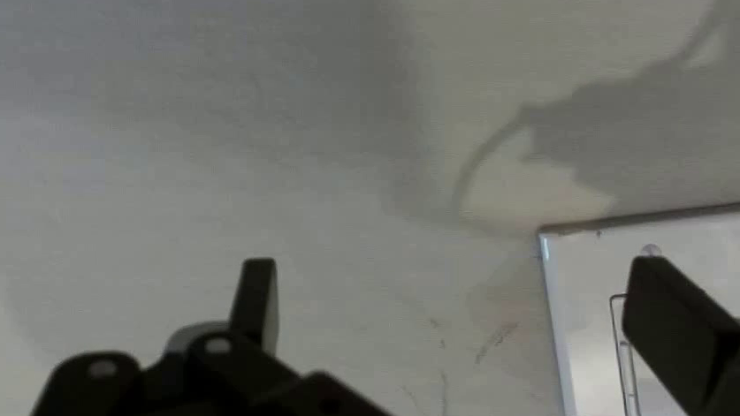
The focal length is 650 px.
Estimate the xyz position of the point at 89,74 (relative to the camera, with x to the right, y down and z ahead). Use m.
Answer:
(-0.145, -0.069, 0.330)

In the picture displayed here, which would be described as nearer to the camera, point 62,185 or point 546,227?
point 546,227

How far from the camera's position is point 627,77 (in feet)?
0.849

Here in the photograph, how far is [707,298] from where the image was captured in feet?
0.453

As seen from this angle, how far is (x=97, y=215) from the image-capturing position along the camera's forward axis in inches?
13.39

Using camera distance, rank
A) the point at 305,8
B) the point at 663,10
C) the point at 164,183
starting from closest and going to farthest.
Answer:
the point at 663,10 < the point at 305,8 < the point at 164,183

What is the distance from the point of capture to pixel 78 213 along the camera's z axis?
0.344m

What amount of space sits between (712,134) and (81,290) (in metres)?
0.311

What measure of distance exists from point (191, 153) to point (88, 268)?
92 millimetres

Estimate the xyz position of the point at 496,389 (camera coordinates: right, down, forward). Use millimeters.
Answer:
(55, 80, 286)

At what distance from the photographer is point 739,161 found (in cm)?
25.0

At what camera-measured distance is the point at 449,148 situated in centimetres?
28.2

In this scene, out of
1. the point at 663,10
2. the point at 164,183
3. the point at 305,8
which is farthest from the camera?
the point at 164,183

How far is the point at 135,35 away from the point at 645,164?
0.242m

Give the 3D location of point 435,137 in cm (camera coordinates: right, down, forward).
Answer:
(2.8, -3.0, 28.3)

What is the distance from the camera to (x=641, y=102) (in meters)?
0.258

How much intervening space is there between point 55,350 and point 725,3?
0.362 meters

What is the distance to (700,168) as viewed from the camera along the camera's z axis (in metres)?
0.254

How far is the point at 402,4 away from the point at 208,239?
14.6cm

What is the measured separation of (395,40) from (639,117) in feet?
0.340

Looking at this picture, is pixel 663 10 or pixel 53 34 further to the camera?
pixel 53 34

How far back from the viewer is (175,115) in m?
0.319

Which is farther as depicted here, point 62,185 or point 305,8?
point 62,185
